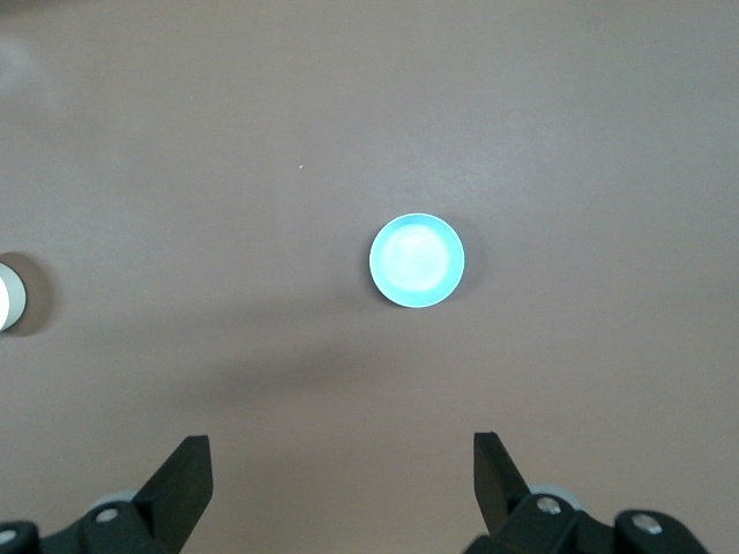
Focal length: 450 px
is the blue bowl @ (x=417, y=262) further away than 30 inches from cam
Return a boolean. false
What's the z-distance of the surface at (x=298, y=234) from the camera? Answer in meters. about 0.606 meters
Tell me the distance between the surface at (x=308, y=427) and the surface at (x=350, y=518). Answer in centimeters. about 15.2 centimeters
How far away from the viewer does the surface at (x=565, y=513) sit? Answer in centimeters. about 10.1 centimeters
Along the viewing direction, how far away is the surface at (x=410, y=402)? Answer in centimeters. about 62.8 centimeters
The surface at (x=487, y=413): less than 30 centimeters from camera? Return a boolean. false
